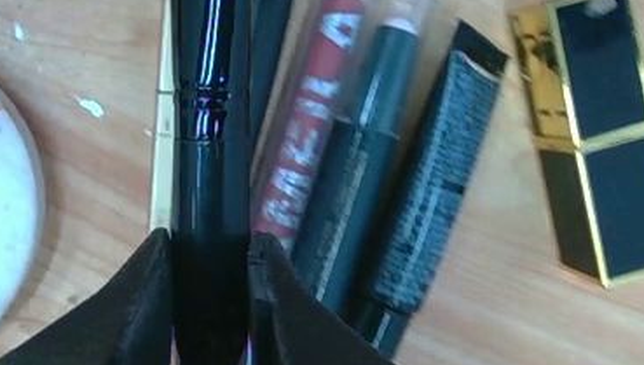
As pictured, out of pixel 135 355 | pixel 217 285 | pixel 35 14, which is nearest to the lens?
pixel 135 355

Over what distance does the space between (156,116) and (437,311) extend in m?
0.09

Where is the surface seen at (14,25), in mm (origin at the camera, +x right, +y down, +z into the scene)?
(-78, -40, 182)

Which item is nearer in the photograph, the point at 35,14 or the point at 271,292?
the point at 271,292

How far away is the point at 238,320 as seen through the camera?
0.13m

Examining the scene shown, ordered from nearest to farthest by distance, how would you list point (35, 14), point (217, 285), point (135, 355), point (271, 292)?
point (135, 355), point (271, 292), point (217, 285), point (35, 14)

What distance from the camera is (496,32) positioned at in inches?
8.21

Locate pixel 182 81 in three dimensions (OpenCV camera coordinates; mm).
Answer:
(-24, -17, 124)

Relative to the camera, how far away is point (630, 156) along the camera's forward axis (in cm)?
19.6

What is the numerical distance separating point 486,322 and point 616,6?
9.1 cm

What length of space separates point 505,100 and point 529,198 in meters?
0.03

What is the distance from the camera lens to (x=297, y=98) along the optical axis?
0.620 feet

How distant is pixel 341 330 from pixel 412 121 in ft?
0.38

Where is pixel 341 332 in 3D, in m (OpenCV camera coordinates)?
(0.002, 0.019, 0.095)

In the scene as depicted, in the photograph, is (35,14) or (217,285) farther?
(35,14)

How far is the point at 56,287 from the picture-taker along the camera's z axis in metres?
0.19

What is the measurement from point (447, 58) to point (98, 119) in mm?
90

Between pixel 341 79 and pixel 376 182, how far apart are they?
28 millimetres

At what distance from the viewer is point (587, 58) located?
191mm

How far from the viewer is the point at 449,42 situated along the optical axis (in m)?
0.20

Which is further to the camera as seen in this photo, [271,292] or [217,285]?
[217,285]

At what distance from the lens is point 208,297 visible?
0.13 m

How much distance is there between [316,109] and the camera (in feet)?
0.62
